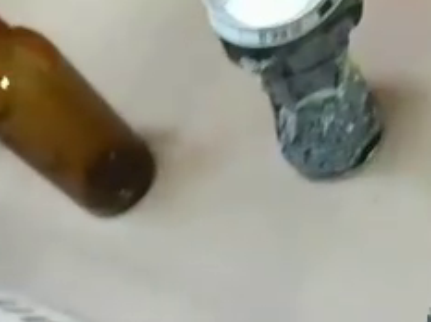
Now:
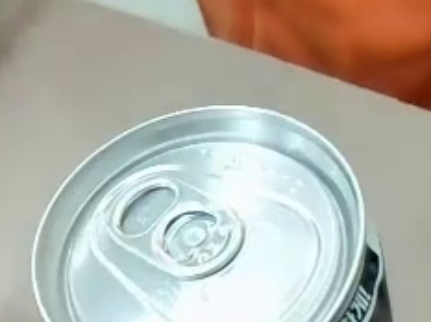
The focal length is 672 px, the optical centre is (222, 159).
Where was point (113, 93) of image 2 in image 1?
out of view
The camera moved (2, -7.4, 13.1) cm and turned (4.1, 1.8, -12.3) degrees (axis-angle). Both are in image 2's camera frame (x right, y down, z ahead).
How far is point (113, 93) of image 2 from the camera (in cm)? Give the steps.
Same point in image 1: out of view, so can't triangulate
Estimated depth ≈ 35.2 cm
